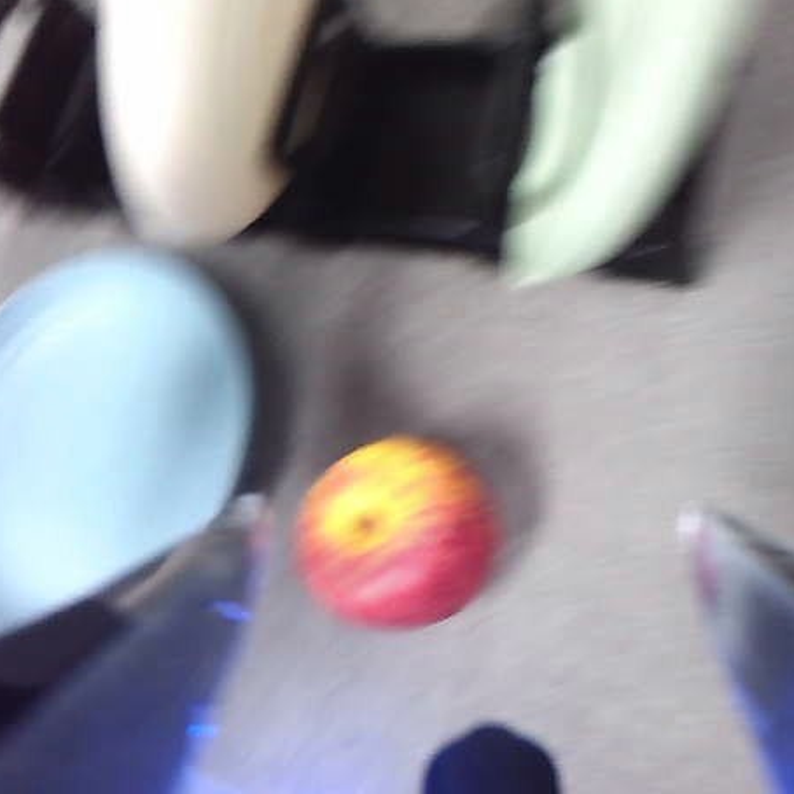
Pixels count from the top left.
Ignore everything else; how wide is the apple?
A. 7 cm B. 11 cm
A
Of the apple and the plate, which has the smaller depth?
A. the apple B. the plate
A
